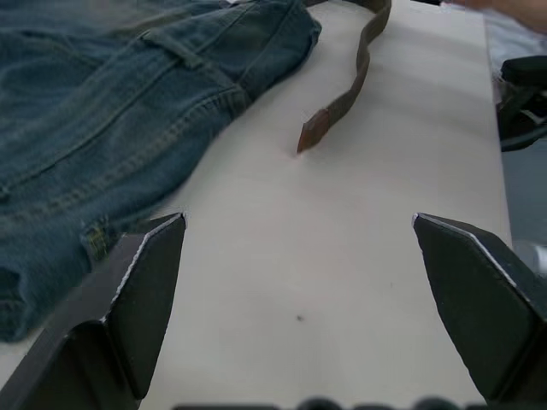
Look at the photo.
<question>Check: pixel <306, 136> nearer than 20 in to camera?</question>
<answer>Yep</answer>
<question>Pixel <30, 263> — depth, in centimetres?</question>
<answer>16.3 cm</answer>
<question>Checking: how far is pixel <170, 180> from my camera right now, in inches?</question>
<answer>8.6 in</answer>
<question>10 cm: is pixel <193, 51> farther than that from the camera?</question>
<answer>Yep</answer>
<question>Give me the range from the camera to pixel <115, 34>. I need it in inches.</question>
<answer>14.7 in</answer>
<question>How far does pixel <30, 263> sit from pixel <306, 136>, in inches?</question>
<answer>7.7 in</answer>
